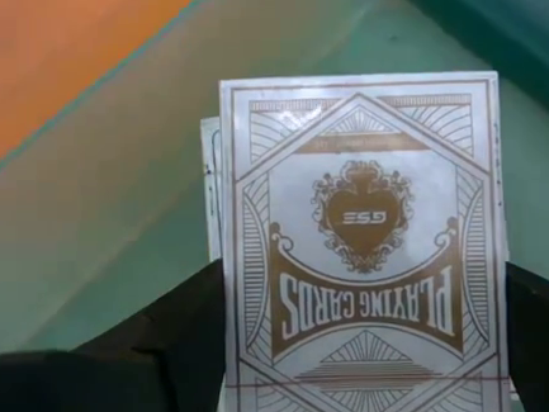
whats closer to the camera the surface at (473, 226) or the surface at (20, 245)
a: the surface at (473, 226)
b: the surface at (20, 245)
a
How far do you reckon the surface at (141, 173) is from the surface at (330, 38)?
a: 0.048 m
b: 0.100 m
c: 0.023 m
b
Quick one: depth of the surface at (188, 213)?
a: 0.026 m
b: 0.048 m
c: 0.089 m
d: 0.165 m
d
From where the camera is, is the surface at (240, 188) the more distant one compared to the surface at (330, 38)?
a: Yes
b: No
b
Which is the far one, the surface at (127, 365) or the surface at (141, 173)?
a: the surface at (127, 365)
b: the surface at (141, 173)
b
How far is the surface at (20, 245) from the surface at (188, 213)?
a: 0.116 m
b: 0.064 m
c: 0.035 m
b
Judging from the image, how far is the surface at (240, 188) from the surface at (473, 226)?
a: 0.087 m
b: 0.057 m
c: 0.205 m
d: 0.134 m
b
